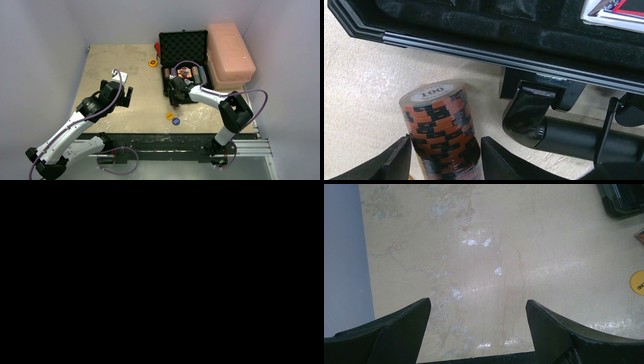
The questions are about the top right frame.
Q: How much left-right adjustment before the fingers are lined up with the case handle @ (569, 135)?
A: Just about 2.8 in right.
